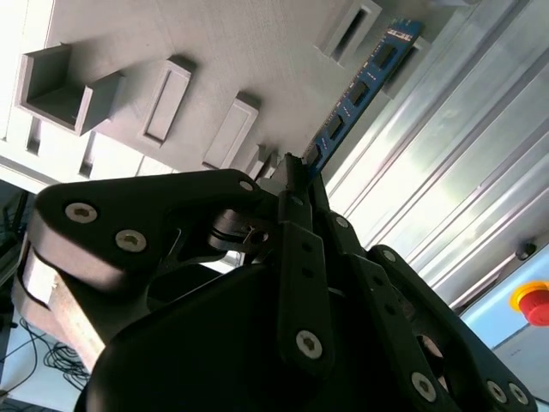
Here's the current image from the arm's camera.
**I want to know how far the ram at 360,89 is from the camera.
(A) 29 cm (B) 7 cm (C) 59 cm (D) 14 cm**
(D) 14 cm

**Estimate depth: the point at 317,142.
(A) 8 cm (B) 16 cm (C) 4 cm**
(B) 16 cm

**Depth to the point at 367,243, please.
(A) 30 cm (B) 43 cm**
(A) 30 cm

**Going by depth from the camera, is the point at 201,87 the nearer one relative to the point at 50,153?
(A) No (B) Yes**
(B) Yes

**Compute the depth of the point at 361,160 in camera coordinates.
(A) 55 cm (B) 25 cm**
(B) 25 cm

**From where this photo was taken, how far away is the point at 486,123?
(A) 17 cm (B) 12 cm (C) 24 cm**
(C) 24 cm

